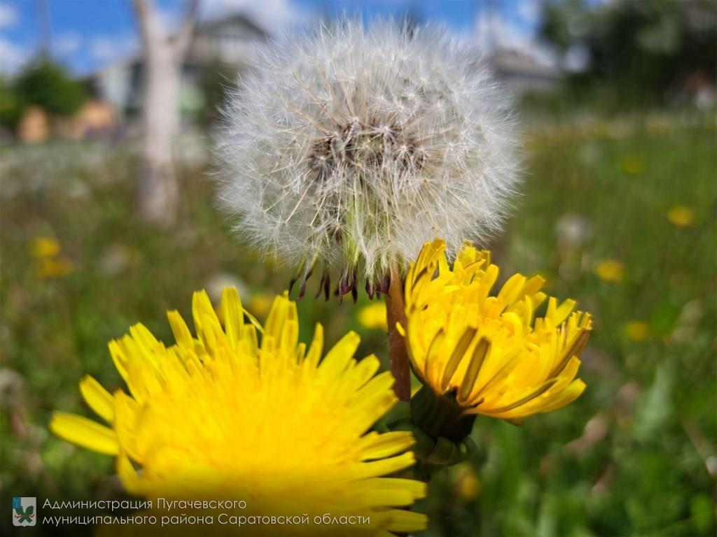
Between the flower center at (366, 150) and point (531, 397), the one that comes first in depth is point (531, 397).
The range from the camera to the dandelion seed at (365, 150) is 14 cm.
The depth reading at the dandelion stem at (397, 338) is 13 cm.
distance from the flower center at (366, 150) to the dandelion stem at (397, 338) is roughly 3 cm
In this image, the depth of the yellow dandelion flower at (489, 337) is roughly 13 cm.
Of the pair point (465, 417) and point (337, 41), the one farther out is point (337, 41).
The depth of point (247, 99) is 15 cm.
